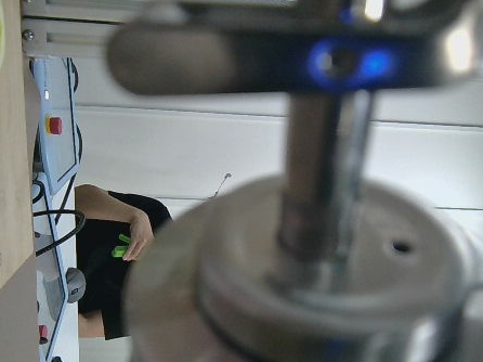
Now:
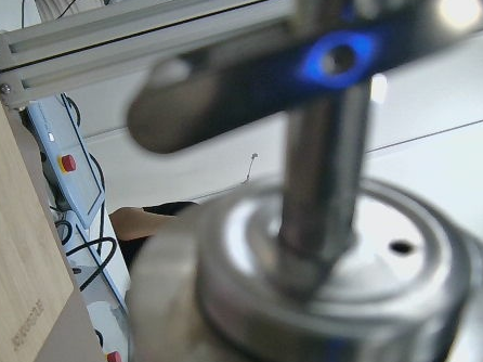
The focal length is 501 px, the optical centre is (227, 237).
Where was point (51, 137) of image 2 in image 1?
[46, 94]
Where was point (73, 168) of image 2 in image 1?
[58, 132]
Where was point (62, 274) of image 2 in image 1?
[26, 234]
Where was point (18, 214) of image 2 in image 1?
[6, 162]
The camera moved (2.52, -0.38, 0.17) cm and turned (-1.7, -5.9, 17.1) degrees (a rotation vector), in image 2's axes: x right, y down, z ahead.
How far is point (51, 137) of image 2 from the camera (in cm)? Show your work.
Same point in image 1: (46, 94)
Lens distortion: small
With the camera's turn undone = (46, 94) rotated by (1.7, 5.9, -17.1) degrees = (66, 134)
Disparity in x = 66 − 51 = 15 px
Pixels from centre = 66 − 227 = -161 px
Depth = (focal length × move right − pixels from centre × move ahead) ÷ disparity = (501 × 2.52 − (-161) × 0.17) ÷ 15 = (1262.52 − (-27.37)) ÷ 15 = 1289.89 ÷ 15 = 86.0 cm
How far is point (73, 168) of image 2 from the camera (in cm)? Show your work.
Same point in image 1: (58, 132)
Lens distortion: small
With the camera's turn undone = (58, 132) rotated by (1.7, 5.9, -17.1) degrees = (88, 166)
Disparity in x = 88 − 73 = 15 px
Pixels from centre = 88 − 227 = -139 px
Depth = (focal length × move right − pixels from centre × move ahead) ÷ disparity = (501 × 2.52 − (-139) × 0.17) ÷ 15 = (1262.52 − (-23.63)) ÷ 15 = 1286.15 ÷ 15 = 85.7 cm
